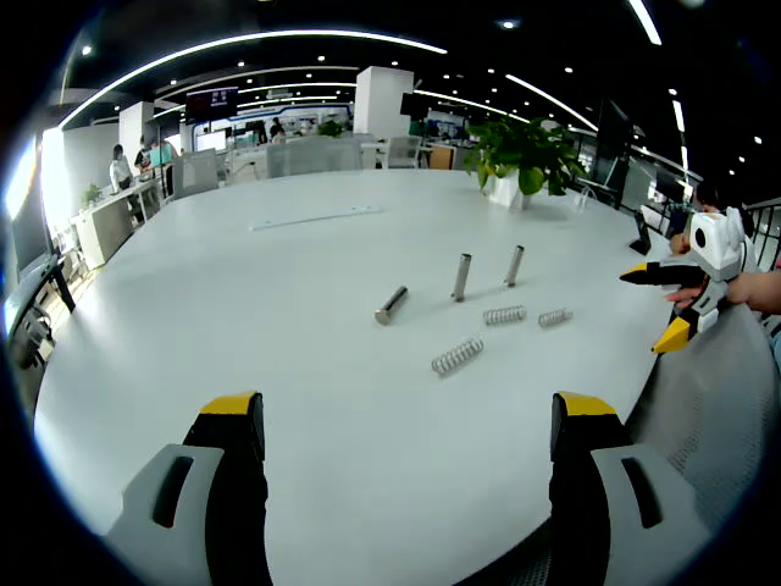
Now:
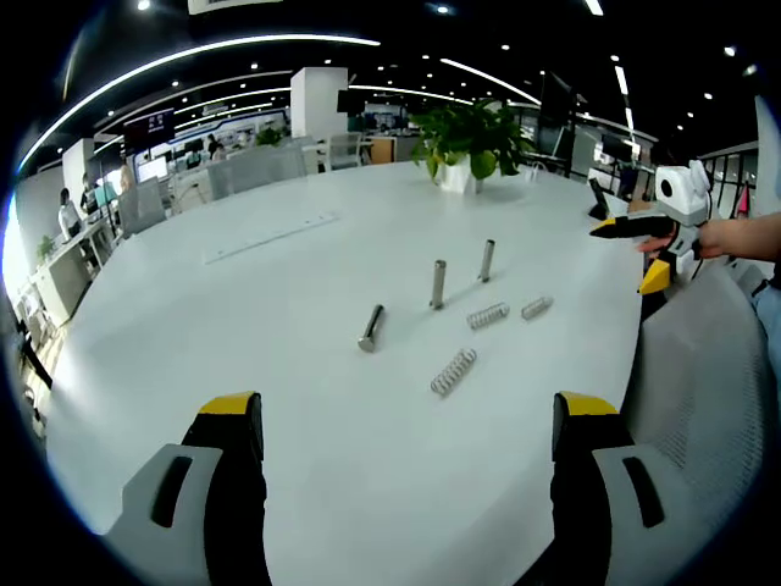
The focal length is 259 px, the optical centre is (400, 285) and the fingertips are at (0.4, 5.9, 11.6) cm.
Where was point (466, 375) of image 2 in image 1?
[470, 362]
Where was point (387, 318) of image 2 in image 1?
[408, 299]
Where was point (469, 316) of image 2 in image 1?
[485, 312]
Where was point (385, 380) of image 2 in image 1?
[392, 351]
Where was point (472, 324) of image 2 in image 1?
[488, 319]
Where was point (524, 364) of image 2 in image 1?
[529, 364]
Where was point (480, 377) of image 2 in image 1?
[483, 367]
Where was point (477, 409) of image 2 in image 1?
[473, 394]
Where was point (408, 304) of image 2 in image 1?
[431, 291]
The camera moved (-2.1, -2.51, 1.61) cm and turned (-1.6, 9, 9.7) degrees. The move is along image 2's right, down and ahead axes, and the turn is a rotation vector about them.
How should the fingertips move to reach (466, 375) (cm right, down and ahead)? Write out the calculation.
Match in image 1: (470, 362)
Lens distortion: too large to triangulate
Depth ≈ 21.8 cm
Right of the camera ≈ 5.9 cm
Down from the camera ≈ 8.1 cm
From the fingertips = (right, down, depth) - fingertips = (5.9, 8.1, 21.8) - (0.4, 5.9, 11.6) = (5.5, 2.2, 10.2) cm
Between the fingers? no
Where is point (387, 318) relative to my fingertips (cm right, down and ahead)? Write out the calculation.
Match in image 1: (408, 299)
Lens distortion: small
Without the rotation = (408, 299) rotated by (1.6, -9, -9.7) degrees = (369, 294)
Parallax in y = 294 - 318 = -24 px
Pixels from centre = 294 - 285 = 9 px
Depth = (focal length * move down - pixels from centre * move ahead) / parallax = (259 * (-2.51) - 9 * 1.61) / (-24) = (-650.09 - 14.49) / (-24) = -664.58 / (-24) = 27.7 cm
Right of the camera = (x - centre x) * depth / focal length = (387 - 400) * 27.7 / 259 = -1.4 cm
Down from the camera = (y - centre y) * depth / focal length = (318 - 285) * 27.7 / 259 = 3.5 cm
From the fingertips = (right, down, depth) - fingertips = (-1.4, 3.5, 27.7) - (0.4, 5.9, 11.6) = (-1.8, -2.4, 16.1) cm
Between the fingers? no
